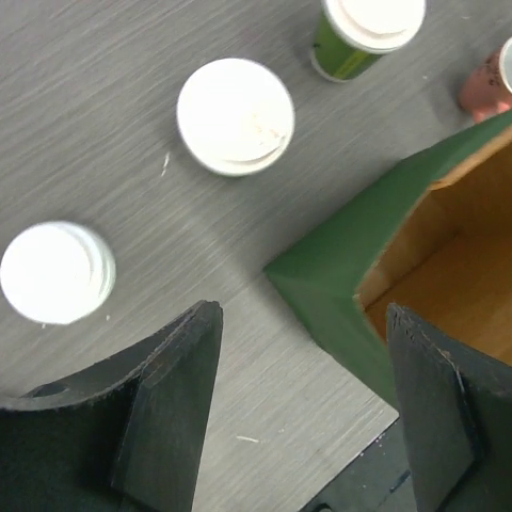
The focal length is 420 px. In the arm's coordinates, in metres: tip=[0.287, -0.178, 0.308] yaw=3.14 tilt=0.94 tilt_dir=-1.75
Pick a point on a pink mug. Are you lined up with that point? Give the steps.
Pink mug: at (509, 73)
Where the gripper would land if lowered vertically: (241, 288)
Error right in the picture ≈ 0.269 m
Error up in the picture ≈ 0.222 m
Picture right, in the arm's axes = (cos(yaw), sin(yaw)) = (cos(3.14), sin(3.14)) = (-1.000, 0.002)
Picture up, in the arm's axes = (-sin(yaw), cos(yaw)) = (-0.002, -1.000)
Move = error right × picture right + error up × picture up = 0.269 × (-1.000, 0.002) + 0.222 × (-0.002, -1.000) = (-0.269, -0.221) m
New position = tip + move = (0.287, -0.178) + (-0.269, -0.221) = (0.018, -0.399) m
Distance to move = √((-0.269)² + (-0.221)²) = 0.348 m
Lined up (within 0.02 m)? 0.348 ≥ 0.02, so no
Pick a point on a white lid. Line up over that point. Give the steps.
White lid: at (364, 30)
Where the gripper would land if lowered vertically: (241, 288)
Error right in the picture ≈ 0.090 m
Error up in the picture ≈ 0.215 m
Picture right, in the arm's axes = (cos(yaw), sin(yaw)) = (cos(3.14), sin(3.14)) = (-1.000, 0.002)
Picture up, in the arm's axes = (-sin(yaw), cos(yaw)) = (-0.002, -1.000)
Move = error right × picture right + error up × picture up = 0.090 × (-1.000, 0.002) + 0.215 × (-0.002, -1.000) = (-0.090, -0.215) m
New position = tip + move = (0.287, -0.178) + (-0.090, -0.215) = (0.197, -0.393) m
Distance to move = √((-0.090)² + (-0.215)²) = 0.233 m
Already lined up (within 0.02 m)? 0.233 ≥ 0.02, so no
